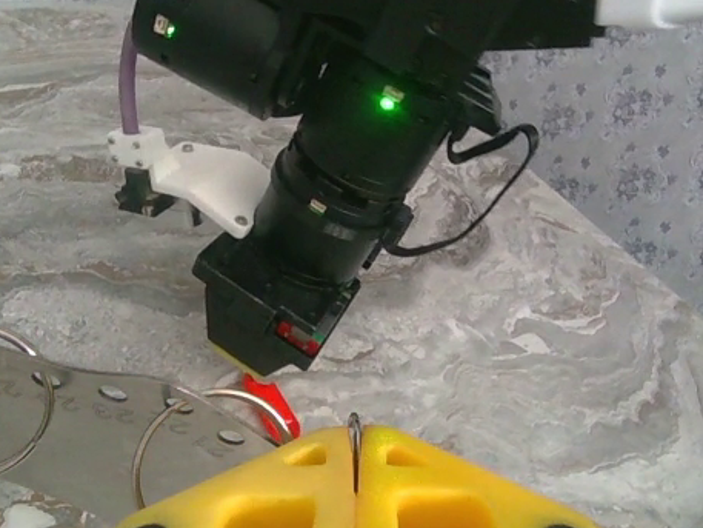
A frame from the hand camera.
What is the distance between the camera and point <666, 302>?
~60.2cm

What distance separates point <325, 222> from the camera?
~24.7cm

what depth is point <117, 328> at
~35.2cm

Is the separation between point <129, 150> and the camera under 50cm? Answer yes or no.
yes

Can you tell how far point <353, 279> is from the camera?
~28.3cm

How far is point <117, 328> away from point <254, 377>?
~9.3cm

